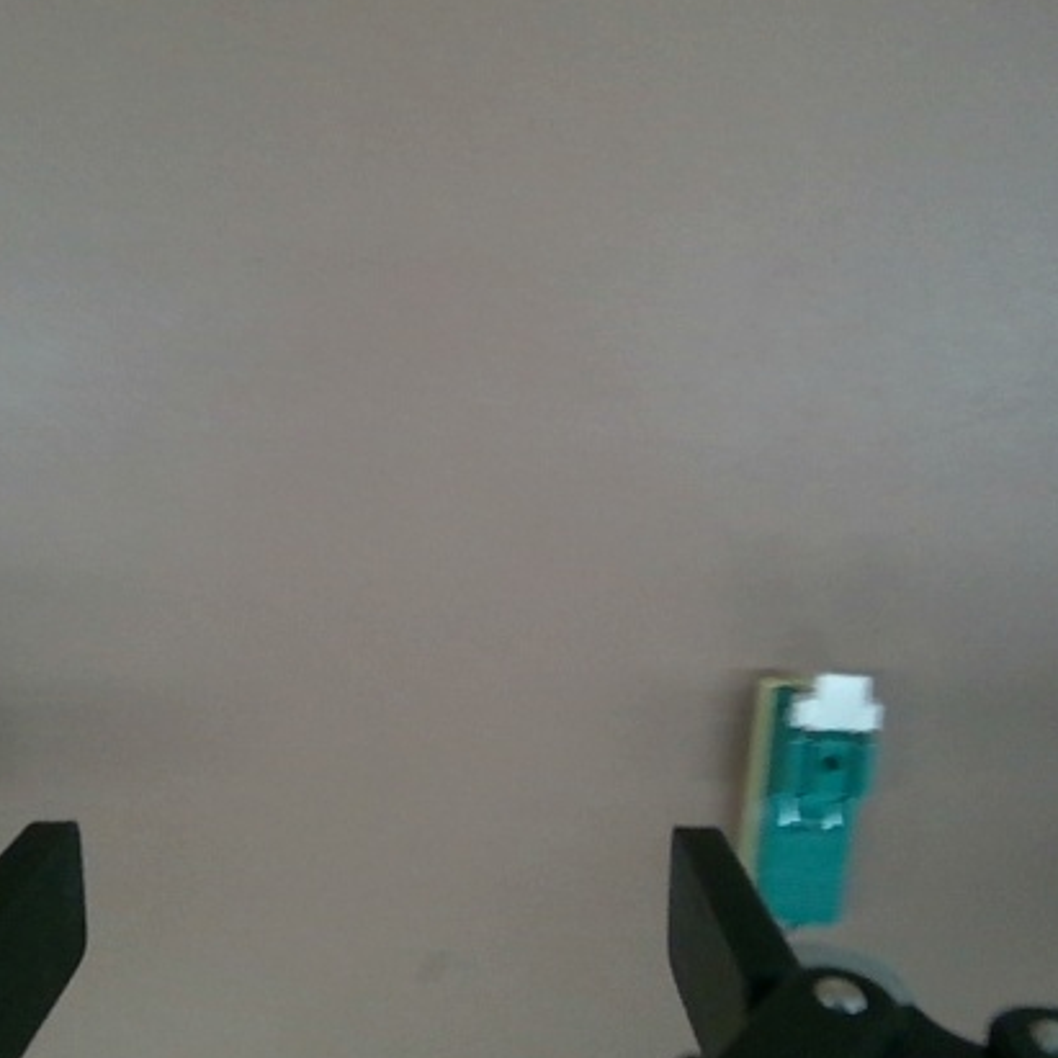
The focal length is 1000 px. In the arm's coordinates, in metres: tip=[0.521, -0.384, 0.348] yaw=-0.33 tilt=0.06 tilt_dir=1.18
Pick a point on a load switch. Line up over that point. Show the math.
Load switch: at (814, 788)
Where the gripper would land: (417, 605)
Error right in the picture ≈ 0.192 m
Error up in the picture ≈ -0.088 m
Picture right, in the arm's axes = (cos(yaw), sin(yaw)) = (cos(-0.33), sin(-0.33)) = (0.946, -0.324)
Picture up, in the arm's axes = (-sin(yaw), cos(yaw)) = (0.324, 0.946)
Move = error right * picture right + error up * picture up = 0.192 * (0.946, -0.324) + (-0.088) * (0.324, 0.946) = (0.153, -0.145) m
Goal = tip + move = (0.521, -0.384) + (0.153, -0.145) = (0.674, -0.529) m
Distance to move = sqrt(0.153^2 + (-0.145)^2) = 0.211 m
Lined up before moving (within 0.02 m)? 0.211 >= 0.02, so no
